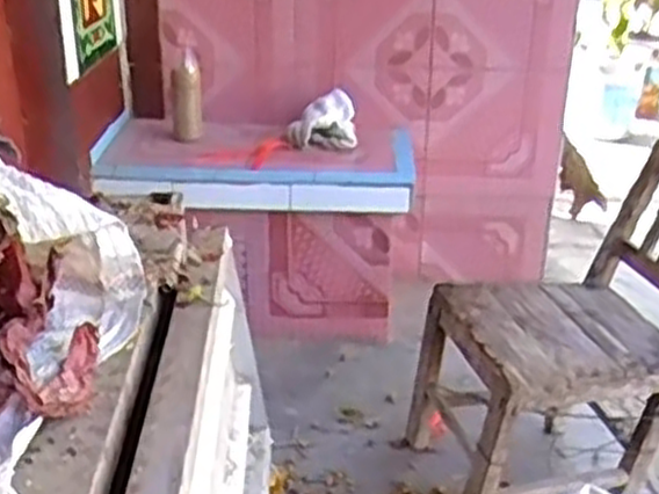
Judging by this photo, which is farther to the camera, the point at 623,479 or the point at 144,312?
the point at 623,479

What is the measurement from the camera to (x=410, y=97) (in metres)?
1.828

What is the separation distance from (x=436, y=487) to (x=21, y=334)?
1.003 meters

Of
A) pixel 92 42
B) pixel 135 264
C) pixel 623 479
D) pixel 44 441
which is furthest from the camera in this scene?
pixel 92 42

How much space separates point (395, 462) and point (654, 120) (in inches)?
64.52

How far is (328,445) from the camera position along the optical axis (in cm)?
159.8

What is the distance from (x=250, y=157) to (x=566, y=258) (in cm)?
81.1

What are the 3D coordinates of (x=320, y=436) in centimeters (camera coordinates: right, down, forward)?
(-1.6, 34.6, 162.7)

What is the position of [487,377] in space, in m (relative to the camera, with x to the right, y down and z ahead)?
(0.232, 0.191, 1.315)

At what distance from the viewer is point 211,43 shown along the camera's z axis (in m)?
1.869

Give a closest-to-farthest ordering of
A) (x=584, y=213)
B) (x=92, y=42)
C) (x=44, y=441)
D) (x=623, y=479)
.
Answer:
(x=44, y=441) < (x=623, y=479) < (x=92, y=42) < (x=584, y=213)

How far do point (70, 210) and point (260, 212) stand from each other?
1.031 metres

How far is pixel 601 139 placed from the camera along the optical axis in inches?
111.46

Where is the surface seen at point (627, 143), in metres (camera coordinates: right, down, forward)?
(0.915, -0.320, 2.782)

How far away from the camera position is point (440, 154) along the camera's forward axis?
6.198 ft

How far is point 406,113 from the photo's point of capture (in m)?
1.855

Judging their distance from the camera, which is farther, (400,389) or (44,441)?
(400,389)

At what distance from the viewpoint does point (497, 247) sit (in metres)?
2.015

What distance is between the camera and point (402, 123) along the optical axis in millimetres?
1777

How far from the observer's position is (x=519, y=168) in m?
1.891

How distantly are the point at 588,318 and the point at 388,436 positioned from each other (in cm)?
44.0

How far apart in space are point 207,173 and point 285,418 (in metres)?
0.489
